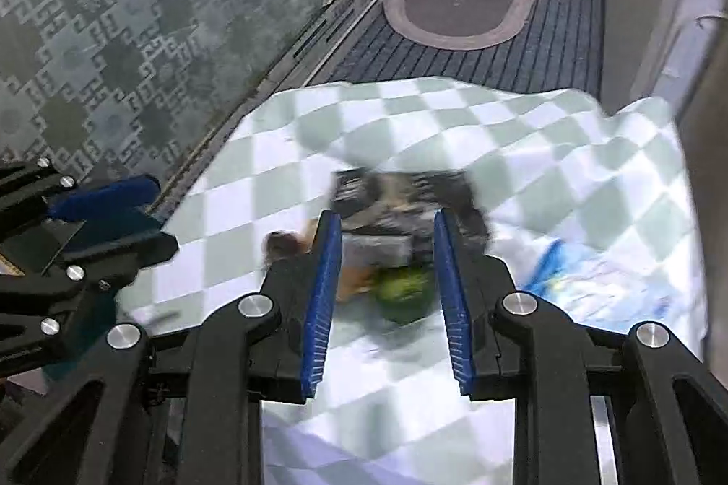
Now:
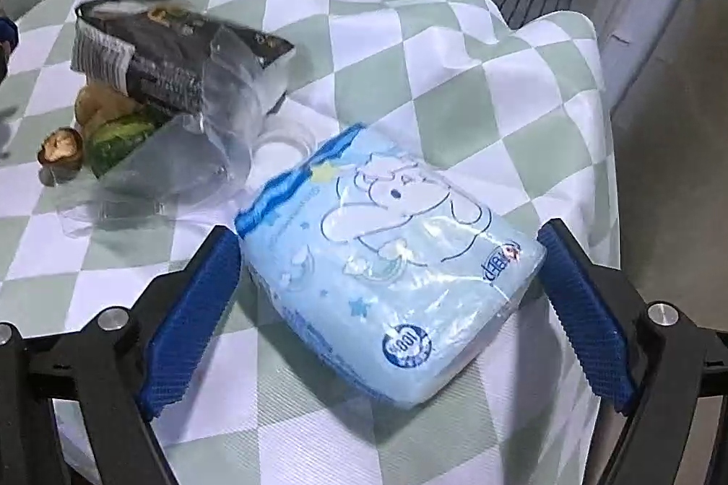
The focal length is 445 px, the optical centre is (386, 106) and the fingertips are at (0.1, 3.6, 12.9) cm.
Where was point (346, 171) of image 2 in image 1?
[568, 278]
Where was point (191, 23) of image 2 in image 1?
[433, 194]
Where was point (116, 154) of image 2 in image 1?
[413, 302]
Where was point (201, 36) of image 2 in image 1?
[447, 209]
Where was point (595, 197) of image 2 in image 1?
[694, 251]
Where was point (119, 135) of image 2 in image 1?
[408, 289]
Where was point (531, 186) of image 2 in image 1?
[658, 254]
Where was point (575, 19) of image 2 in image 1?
[656, 107]
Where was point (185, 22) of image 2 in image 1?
[429, 194]
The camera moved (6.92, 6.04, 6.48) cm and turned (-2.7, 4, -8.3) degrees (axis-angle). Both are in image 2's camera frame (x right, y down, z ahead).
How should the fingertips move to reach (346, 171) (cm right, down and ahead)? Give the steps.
Match in image 1: (568, 278)
Lens distortion: too large to triangulate
Estimated depth: about 12.0 cm
Right of the camera = (x - centre x) * depth / focal length = (346 - 386) * 12.0 / 445 = -1.1 cm
Down from the camera = (y - centre y) * depth / focal length = (171 - 106) * 12.0 / 445 = 1.8 cm
From the fingertips = (right, down, depth) - fingertips = (-1.1, 1.8, 12.0) - (0.1, 3.6, 12.9) = (-1.2, -1.8, -0.9) cm
Would the fingertips close on that exact spot? no
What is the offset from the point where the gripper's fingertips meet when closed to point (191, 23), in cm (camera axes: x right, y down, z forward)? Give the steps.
Match in image 1: (433, 194)
Lens distortion: too large to triangulate
Estimated depth: about 14.1 cm
Right of the camera: about -6.7 cm
Down from the camera: about -2.8 cm
From the fingertips = (right, down, depth) - fingertips = (-6.7, -2.8, 14.1) - (0.1, 3.6, 12.9) = (-6.8, -6.4, 1.2) cm
Would the fingertips close on that exact spot? no
